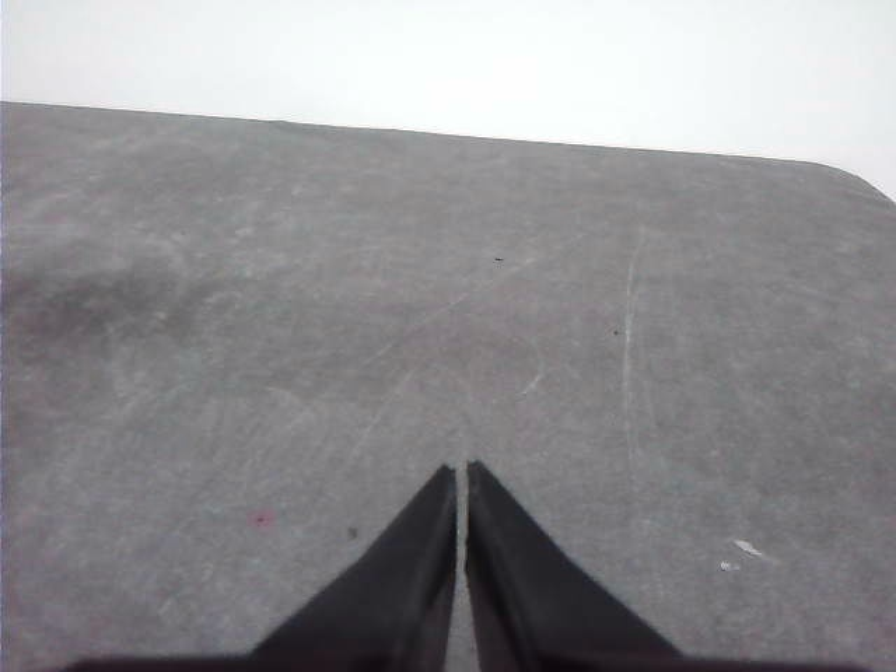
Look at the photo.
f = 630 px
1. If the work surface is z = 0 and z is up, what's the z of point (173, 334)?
0.0 cm
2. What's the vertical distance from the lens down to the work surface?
20.6 cm
